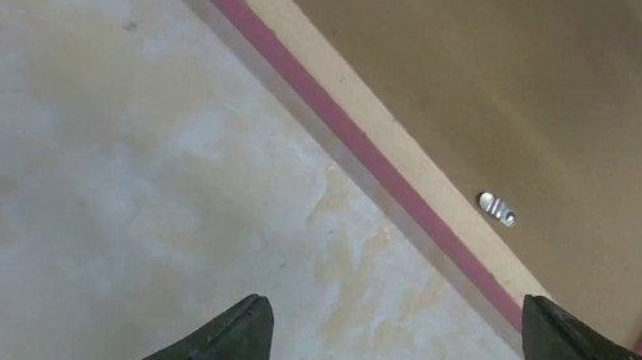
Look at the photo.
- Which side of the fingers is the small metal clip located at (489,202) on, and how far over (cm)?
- 4.2cm right
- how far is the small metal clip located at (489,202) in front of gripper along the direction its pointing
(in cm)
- approx. 9.2cm
